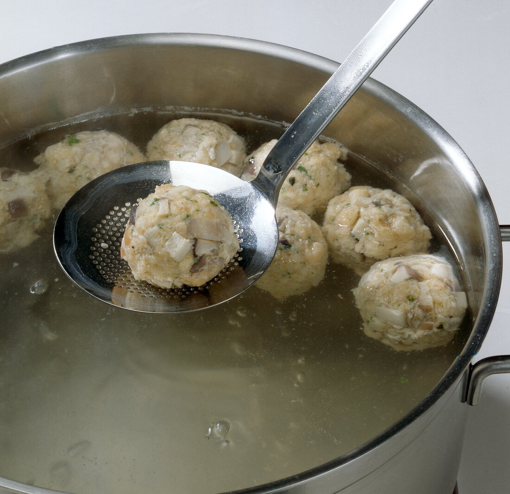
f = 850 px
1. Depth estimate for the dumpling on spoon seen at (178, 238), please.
~42.2 centimetres
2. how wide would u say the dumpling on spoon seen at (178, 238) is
~5.7 centimetres
